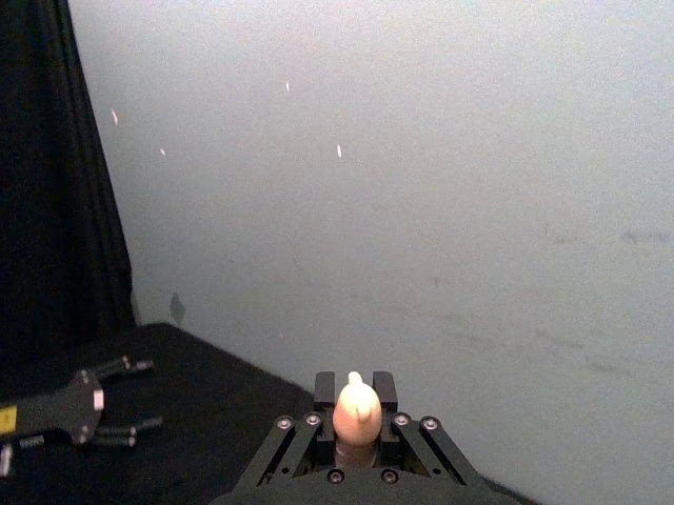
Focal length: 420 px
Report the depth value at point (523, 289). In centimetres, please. 39.1 cm
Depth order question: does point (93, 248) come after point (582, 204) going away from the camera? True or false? true
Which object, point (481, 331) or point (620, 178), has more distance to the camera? point (481, 331)
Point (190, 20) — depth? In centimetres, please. 62.3 cm
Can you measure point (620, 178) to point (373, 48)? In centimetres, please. 26.6 cm
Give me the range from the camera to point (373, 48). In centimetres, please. 43.4 cm
